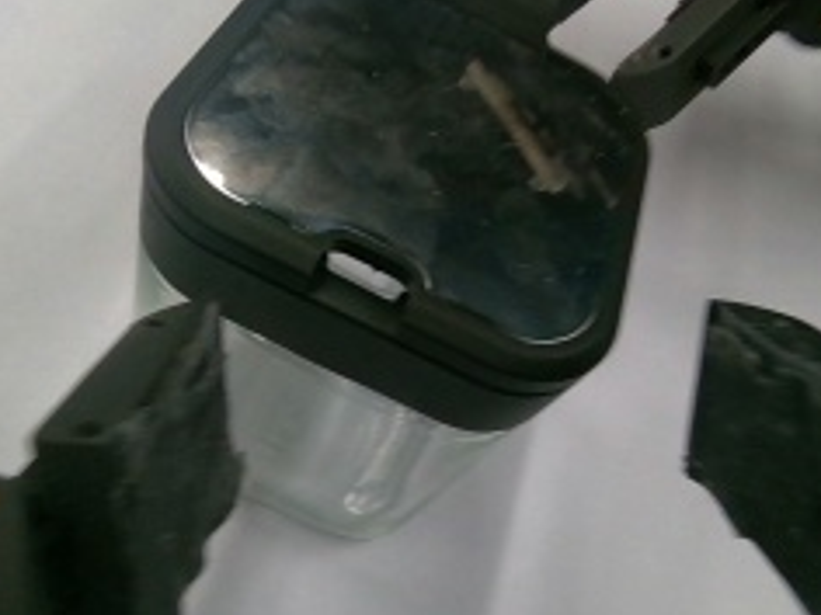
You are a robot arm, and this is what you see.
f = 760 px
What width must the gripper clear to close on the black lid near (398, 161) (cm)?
7.2 cm.
